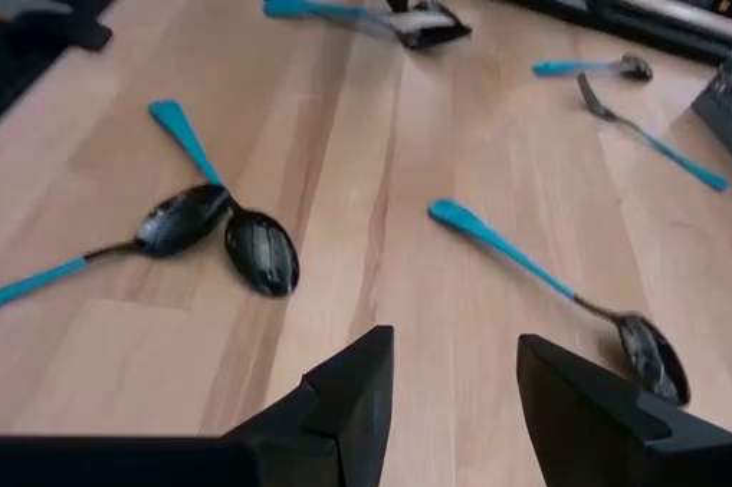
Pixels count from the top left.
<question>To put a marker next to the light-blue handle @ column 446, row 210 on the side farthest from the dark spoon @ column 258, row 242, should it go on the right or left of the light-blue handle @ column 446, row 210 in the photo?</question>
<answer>right</answer>
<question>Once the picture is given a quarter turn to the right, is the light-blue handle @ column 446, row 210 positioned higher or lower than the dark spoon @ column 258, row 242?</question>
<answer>lower</answer>
